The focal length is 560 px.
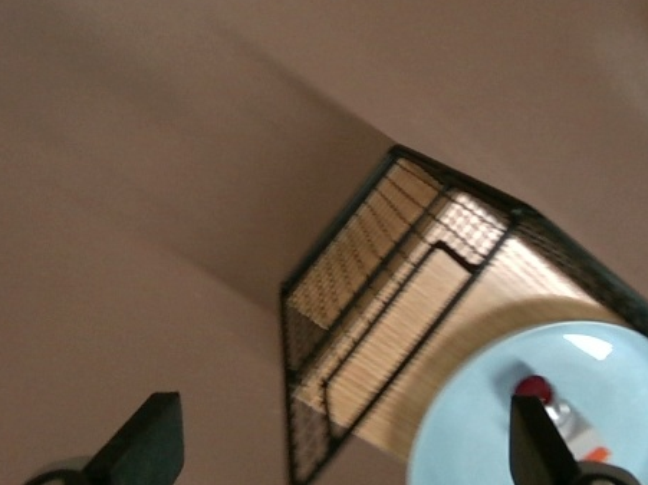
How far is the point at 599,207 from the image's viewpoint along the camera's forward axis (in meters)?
0.476

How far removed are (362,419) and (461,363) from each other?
11.6 centimetres

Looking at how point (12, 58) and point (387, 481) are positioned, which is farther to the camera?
point (387, 481)

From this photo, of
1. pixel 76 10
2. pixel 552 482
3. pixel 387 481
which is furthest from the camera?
pixel 387 481

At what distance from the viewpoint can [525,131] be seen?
45.3 centimetres

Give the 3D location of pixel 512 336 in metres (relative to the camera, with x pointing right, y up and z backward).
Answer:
(0.105, -0.053, -0.305)

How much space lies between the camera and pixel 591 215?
18.81 inches

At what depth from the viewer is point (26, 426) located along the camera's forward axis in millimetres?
491

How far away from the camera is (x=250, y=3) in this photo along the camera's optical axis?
1.359 feet

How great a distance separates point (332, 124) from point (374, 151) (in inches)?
1.59

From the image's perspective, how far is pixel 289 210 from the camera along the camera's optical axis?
458 mm

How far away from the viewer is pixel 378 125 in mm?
444

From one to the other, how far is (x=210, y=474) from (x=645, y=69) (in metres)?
0.522

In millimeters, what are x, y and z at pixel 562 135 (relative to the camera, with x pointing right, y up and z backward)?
(205, 92, -456)

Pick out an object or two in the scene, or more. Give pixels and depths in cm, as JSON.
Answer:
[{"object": "tray", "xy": [391, 339], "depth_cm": 32.2}, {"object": "plate", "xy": [634, 368], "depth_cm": 32.8}]

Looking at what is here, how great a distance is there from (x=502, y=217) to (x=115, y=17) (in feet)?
1.077

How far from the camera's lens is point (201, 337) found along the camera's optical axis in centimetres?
48.2

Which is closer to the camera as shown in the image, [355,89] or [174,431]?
[174,431]
